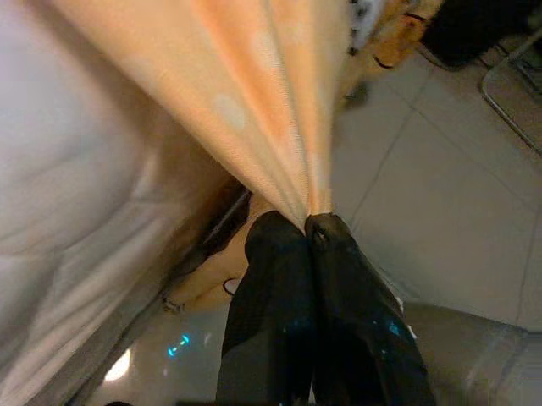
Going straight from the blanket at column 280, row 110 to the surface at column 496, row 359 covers 259 millimetres.
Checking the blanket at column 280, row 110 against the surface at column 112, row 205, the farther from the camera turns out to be the surface at column 112, row 205.
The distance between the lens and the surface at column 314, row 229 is 81 millimetres.
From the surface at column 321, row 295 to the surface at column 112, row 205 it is 103 millimetres.
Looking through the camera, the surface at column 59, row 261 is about 132 millimetres away.
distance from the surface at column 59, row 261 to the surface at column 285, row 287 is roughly 108 millimetres
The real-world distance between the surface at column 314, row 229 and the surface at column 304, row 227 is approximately 4 millimetres.
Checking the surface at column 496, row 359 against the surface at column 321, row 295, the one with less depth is the surface at column 321, row 295.
